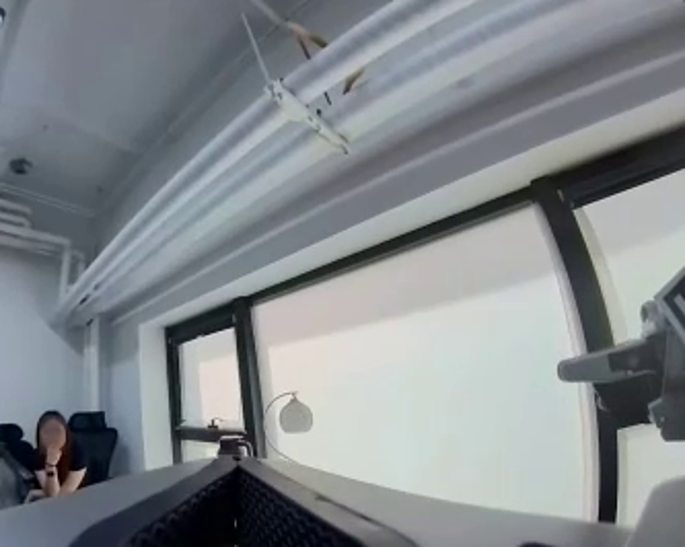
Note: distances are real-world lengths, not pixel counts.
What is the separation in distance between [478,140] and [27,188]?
3.444 meters

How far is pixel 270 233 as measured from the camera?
5.077ft

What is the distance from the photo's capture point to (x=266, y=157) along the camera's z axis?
114.9cm

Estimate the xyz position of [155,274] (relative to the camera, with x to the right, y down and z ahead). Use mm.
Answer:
(-1198, -13, 1772)

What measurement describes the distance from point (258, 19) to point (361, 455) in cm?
253.9

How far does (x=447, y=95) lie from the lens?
1.080 metres

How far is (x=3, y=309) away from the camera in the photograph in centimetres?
170.8

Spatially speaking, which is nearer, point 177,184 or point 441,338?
point 177,184

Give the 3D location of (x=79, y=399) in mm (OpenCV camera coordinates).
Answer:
(-2483, 1242, 2132)

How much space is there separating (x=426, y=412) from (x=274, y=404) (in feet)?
2.890

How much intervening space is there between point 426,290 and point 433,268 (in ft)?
0.350

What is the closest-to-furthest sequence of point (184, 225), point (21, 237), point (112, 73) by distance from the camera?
point (184, 225) < point (112, 73) < point (21, 237)

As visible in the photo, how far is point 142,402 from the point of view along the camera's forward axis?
1875 millimetres

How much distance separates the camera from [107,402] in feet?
7.068

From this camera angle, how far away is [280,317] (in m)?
1.858

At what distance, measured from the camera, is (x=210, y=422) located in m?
1.946

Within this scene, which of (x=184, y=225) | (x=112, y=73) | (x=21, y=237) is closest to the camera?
(x=184, y=225)

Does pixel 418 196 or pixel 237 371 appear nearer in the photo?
pixel 418 196

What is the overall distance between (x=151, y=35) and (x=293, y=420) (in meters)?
2.290

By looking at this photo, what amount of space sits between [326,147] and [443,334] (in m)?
0.923

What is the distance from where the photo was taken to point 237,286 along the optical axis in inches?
66.96

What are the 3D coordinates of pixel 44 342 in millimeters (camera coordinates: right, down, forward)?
(-2759, 624, 1991)

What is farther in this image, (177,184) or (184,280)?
(184,280)
